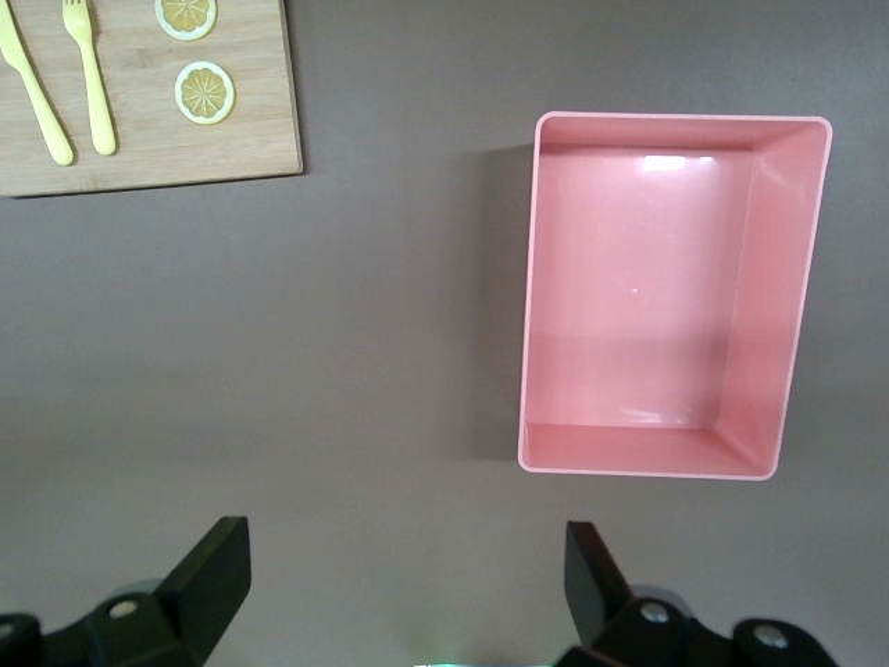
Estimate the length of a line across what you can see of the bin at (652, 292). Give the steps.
Real size ~ 25.0 cm
Edge pixels: (526, 287), (805, 301)
Size in pixels = sqrt((805 - 526)**2 + (301 - 287)**2) = 279 px
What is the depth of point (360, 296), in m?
0.574
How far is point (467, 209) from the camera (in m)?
0.550
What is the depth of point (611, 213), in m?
0.542
